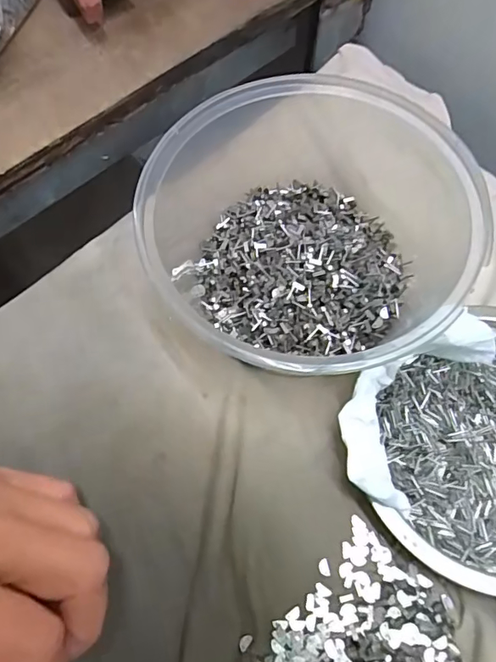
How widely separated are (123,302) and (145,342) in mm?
27

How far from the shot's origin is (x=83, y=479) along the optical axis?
225mm

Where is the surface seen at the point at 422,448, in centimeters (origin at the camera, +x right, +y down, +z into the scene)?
(8.1, 5.5, 23.0)

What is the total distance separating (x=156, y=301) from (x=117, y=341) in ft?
0.095

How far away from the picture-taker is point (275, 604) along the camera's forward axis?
0.682 ft

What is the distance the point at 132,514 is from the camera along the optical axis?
22.0 cm

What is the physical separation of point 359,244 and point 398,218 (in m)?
0.028

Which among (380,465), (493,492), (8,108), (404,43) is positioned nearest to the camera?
(380,465)

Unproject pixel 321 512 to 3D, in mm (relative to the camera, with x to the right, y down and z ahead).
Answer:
(33, 81, 221)

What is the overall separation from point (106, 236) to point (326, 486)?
183mm

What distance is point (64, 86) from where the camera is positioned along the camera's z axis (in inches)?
11.29

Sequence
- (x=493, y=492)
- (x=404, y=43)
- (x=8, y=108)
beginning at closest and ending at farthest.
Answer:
(x=493, y=492), (x=8, y=108), (x=404, y=43)

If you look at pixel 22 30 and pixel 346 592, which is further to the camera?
pixel 22 30

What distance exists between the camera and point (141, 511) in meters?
0.221

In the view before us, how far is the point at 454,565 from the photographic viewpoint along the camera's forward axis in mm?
197

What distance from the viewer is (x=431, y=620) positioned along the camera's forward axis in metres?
0.203

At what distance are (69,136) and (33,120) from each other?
2.3cm

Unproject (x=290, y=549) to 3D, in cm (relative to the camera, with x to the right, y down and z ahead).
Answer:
(1.8, 9.5, 21.6)

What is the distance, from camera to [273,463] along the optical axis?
0.755 ft

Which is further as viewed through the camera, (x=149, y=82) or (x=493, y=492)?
(x=149, y=82)

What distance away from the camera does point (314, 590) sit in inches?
8.26

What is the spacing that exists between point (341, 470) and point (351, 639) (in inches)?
2.63
